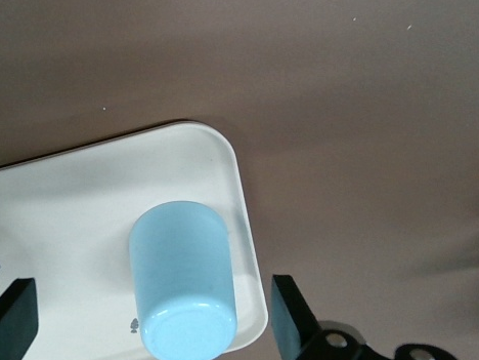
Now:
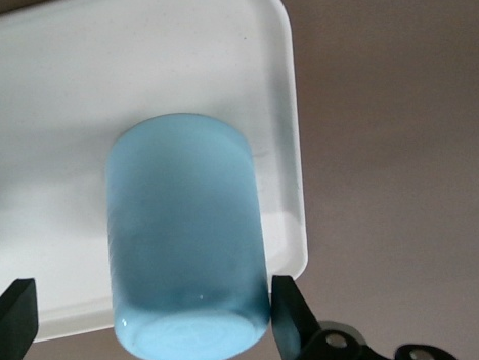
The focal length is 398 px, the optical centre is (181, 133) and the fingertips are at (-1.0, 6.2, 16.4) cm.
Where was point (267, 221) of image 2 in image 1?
[236, 281]
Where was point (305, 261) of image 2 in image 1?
[266, 319]
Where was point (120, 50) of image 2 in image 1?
[138, 168]
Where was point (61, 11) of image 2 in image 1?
[104, 147]
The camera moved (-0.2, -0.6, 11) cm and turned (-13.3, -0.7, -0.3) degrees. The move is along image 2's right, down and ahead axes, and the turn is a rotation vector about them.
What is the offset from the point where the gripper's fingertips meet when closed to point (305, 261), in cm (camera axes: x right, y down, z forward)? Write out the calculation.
Match in image 1: (266, 319)
Lens distortion: small
Without the rotation = (266, 319) rotated by (13.3, 0.7, 0.3) degrees = (264, 216)
Parallax in y = 216 − 261 = -45 px
Pixels from centre = 216 − 133 = 83 px
Depth = (focal length × move down − pixels from centre × move ahead) / parallax = (398 × (-0.6) − 83 × 11) / (-45) = (-238.8 − 913) / (-45) = -1151.8 / (-45) = 25.6 cm
Right of the camera = (x − centre x) × depth / focal length = (305 − 181) × 25.6 / 398 = 8.0 cm
Down from the camera = (y − centre y) × depth / focal length = (261 − 133) × 25.6 / 398 = 8.2 cm
From the fingertips = (right, down, depth) − fingertips = (8.0, 8.2, 25.6) − (-1.0, 6.2, 16.4) = (9.0, 2.0, 9.2) cm
Between the fingers? no
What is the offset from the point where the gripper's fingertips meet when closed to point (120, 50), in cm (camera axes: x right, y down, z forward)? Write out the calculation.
Match in image 1: (138, 168)
Lens distortion: small
Without the rotation = (138, 168) rotated by (13.3, 0.7, 0.3) degrees = (143, 75)
Parallax in y = 75 − 50 = 25 px
Pixels from centre = 75 − 133 = -58 px
Depth = (focal length × move down − pixels from centre × move ahead) / parallax = (398 × (-0.6) − (-58) × 11) / 25 = (-238.8 − (-638)) / 25 = 399.2 / 25 = 16.0 cm
Right of the camera = (x − centre x) × depth / focal length = (120 − 181) × 16.0 / 398 = -2.5 cm
Down from the camera = (y − centre y) × depth / focal length = (50 − 133) × 16.0 / 398 = -3.3 cm
From the fingertips = (right, down, depth) − fingertips = (-2.5, -3.3, 16.0) − (-1.0, 6.2, 16.4) = (-1.5, -9.5, -0.4) cm
Between the fingers? no
